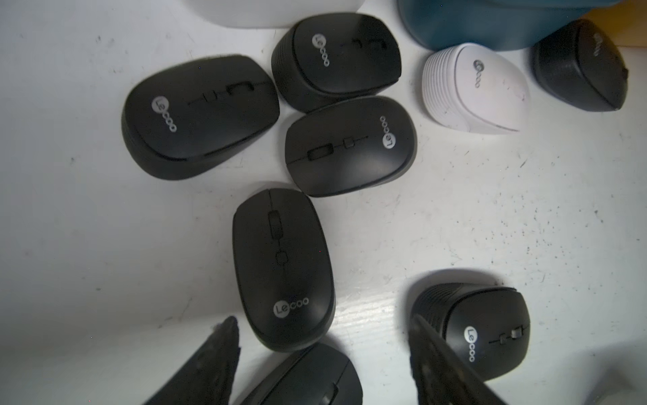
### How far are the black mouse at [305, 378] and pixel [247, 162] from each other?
Approx. 0.140 meters.

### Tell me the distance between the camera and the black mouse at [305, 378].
Approx. 0.144 meters.

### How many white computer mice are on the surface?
One

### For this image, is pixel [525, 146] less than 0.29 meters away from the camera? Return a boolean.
True

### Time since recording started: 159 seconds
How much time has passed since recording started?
159 seconds

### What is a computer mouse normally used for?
It is used to move a pointer and click on things on a computer screen.

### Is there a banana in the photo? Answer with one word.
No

